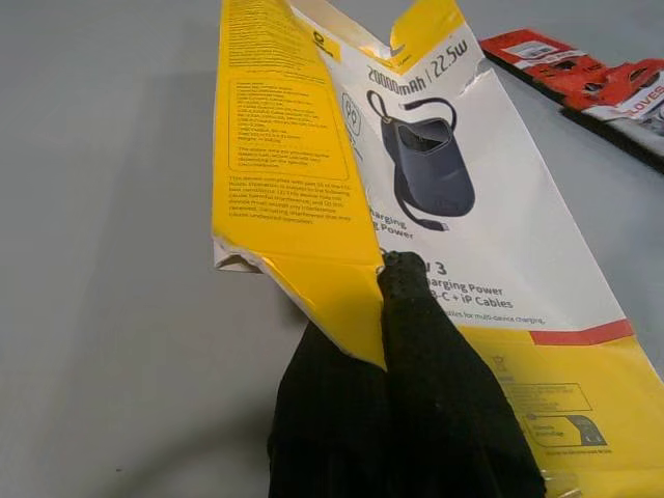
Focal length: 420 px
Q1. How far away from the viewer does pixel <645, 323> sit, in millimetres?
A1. 138mm

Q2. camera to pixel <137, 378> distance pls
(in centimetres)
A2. 12.7cm

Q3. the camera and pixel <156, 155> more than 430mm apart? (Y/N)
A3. N

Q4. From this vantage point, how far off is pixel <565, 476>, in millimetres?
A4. 88mm

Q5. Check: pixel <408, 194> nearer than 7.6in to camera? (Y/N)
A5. Y

